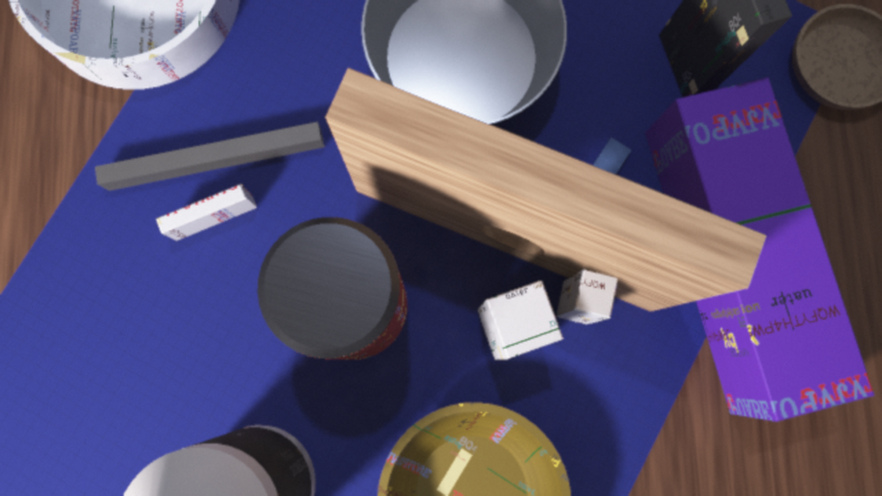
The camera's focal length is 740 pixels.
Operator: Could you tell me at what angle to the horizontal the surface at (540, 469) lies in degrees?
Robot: 58 degrees
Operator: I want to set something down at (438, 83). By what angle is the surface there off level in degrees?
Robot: 0 degrees
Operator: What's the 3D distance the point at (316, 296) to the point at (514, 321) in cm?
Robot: 11 cm
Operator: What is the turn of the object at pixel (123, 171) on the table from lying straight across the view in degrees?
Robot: 12 degrees
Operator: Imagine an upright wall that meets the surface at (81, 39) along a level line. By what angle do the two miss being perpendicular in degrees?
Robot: 0 degrees
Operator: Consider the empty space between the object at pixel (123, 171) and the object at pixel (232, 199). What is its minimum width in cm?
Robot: 2 cm
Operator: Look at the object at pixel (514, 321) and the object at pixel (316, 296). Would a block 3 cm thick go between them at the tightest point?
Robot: Yes
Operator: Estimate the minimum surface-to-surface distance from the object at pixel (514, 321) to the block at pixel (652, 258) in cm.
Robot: 2 cm
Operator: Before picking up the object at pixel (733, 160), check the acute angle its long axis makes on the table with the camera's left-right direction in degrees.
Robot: 76 degrees
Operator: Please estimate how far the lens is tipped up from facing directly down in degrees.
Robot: 9 degrees
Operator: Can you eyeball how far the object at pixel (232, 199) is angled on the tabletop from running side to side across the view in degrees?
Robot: 23 degrees
